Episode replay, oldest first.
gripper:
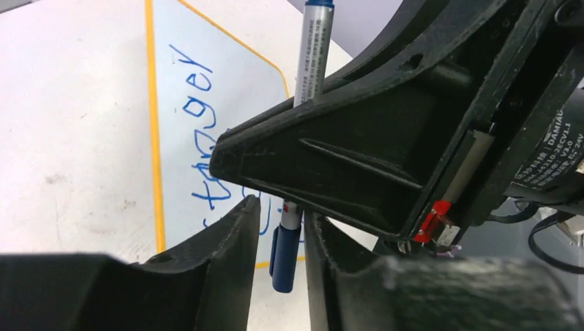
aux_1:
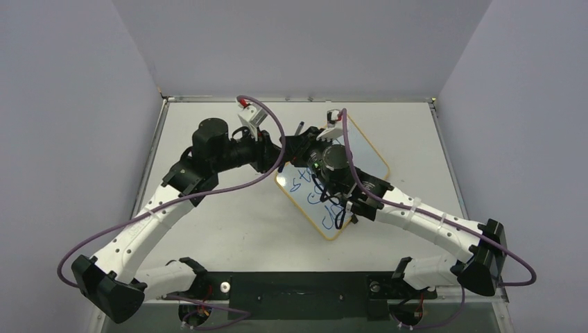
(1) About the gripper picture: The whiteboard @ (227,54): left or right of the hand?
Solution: left
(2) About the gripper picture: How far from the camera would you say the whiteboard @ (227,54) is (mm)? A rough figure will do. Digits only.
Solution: 439
